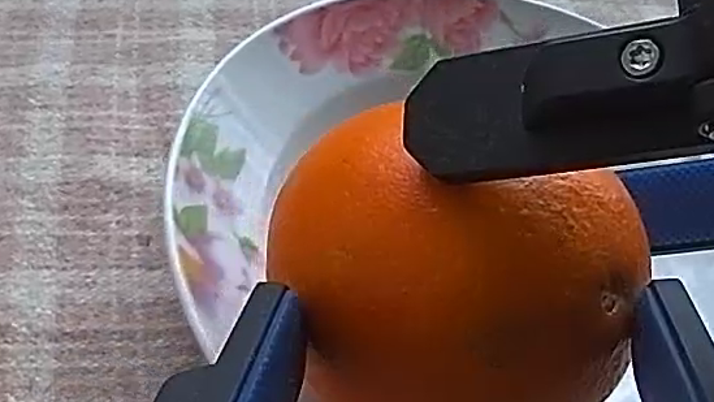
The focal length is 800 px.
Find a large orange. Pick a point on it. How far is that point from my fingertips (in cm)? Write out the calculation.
Where the fingertips would meet: pixel (468, 302), depth ≈ 13.1 cm
Large orange: pixel (467, 318), depth ≈ 11.1 cm
Ahead = object depth - fingertip depth = 11.1 - 13.1 = -2.0 cm
Right of the fingertips ≈ 0.0 cm
Down from the fingertips ≈ -0.3 cm
Straight-line distance = √(ahead² + right² + down²) = √((-2.0)² + 0.0² + (-0.3)²) = 2.0 cm
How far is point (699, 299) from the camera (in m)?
0.21
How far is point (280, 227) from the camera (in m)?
0.13
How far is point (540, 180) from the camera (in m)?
0.12
